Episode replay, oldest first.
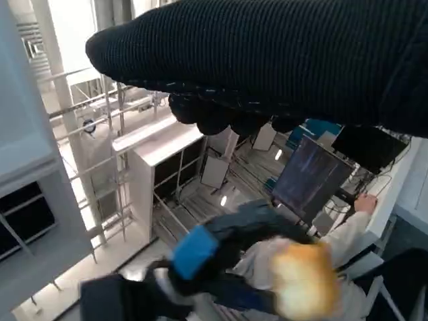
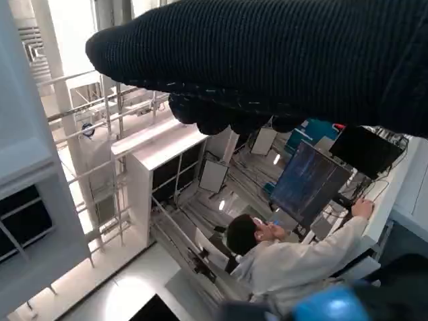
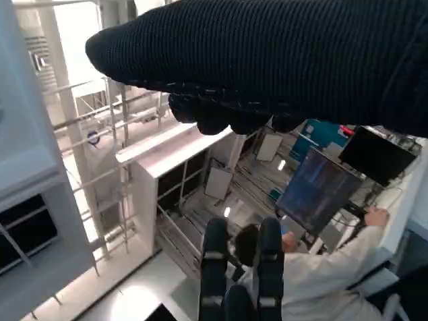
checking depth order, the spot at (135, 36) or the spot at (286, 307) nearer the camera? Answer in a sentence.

In the comparison between the spot at (135, 36) and the spot at (286, 307), the closer to the camera is the spot at (135, 36).

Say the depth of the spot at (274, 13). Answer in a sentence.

The depth of the spot at (274, 13) is 6.1cm.

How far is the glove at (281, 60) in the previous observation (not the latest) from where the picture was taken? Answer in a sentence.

The distance between the lens and the glove at (281, 60) in the previous observation (not the latest) is 6.4cm.

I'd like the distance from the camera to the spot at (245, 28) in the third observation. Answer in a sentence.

The spot at (245, 28) in the third observation is at a depth of 6.4cm.

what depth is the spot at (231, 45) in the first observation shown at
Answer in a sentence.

From the lens, the spot at (231, 45) in the first observation shown is about 6.9cm away.

